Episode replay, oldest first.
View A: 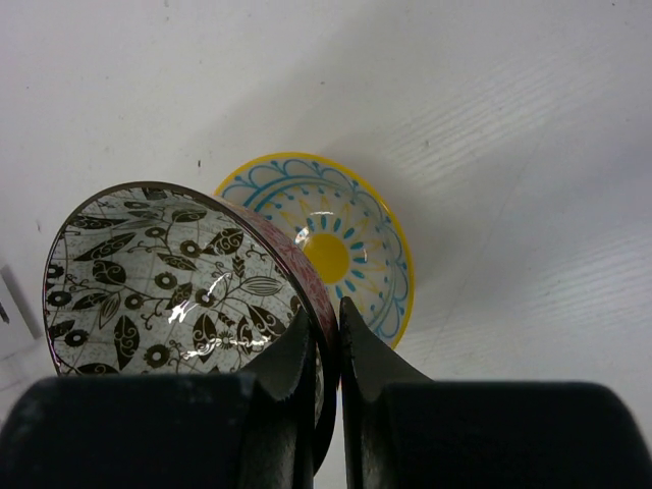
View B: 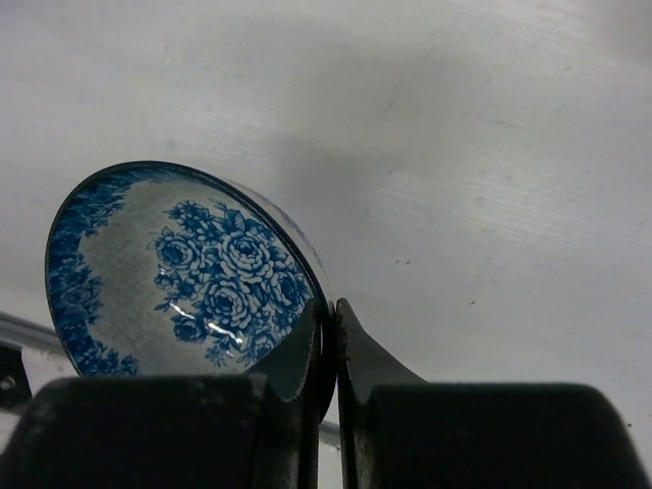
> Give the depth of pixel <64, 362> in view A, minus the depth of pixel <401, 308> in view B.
-0.126 metres.
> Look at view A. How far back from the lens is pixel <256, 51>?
0.244 metres.
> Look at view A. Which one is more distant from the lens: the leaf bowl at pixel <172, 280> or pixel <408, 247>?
Pixel <408, 247>.
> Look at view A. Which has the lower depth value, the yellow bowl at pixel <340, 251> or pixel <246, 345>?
Pixel <246, 345>.
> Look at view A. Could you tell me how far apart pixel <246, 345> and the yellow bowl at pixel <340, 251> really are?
0.088 metres.
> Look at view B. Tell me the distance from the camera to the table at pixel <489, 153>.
0.222 metres.
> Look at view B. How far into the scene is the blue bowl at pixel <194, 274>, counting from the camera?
0.183 metres.
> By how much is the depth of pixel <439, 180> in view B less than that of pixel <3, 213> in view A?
0.126 metres.
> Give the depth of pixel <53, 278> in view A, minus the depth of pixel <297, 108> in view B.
-0.081 metres.
